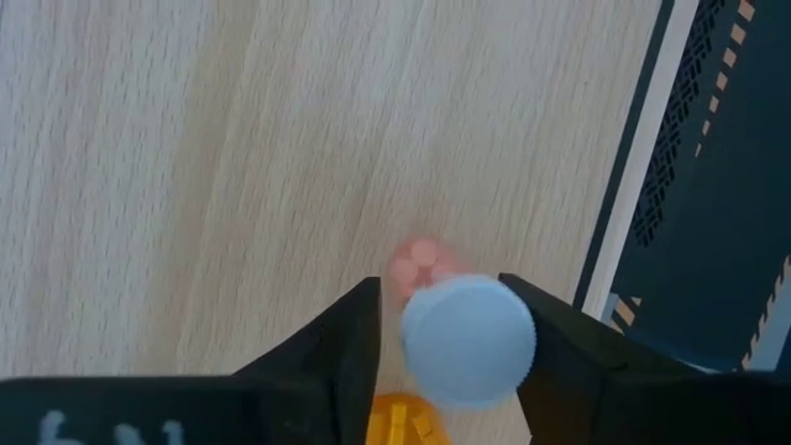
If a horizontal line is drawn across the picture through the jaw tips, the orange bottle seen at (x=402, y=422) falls below it.
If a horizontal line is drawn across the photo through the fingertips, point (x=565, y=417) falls below it.
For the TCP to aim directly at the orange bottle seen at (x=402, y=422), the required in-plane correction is 0.4 inches left and 2.1 inches down.
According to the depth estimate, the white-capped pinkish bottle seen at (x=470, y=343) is 3.1 inches from the camera.
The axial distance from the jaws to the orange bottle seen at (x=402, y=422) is 0.2 inches.
